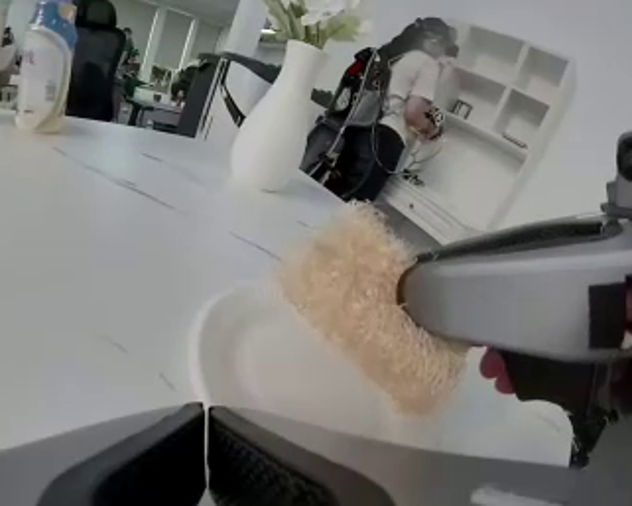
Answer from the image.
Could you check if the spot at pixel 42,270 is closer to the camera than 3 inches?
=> nope
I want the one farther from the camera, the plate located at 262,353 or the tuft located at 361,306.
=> the plate
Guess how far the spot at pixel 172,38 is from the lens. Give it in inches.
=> 165.6 inches
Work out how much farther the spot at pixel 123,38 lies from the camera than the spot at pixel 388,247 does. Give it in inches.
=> 42.8 inches
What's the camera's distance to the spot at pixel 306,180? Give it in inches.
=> 24.1 inches
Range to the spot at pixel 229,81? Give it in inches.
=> 73.7 inches
